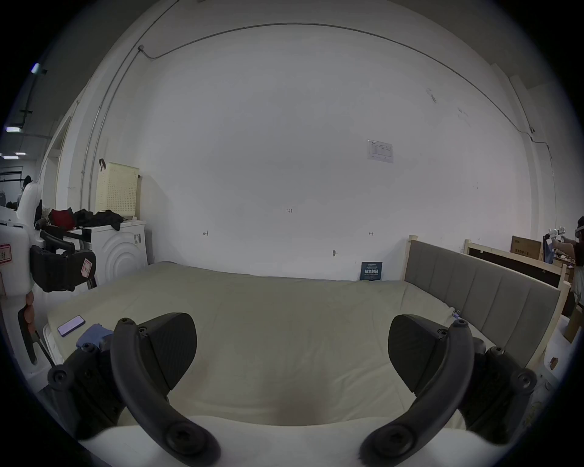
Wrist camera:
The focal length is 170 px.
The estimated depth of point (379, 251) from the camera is 120cm.
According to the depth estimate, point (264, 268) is 124cm from the camera.
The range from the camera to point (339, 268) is 123cm.
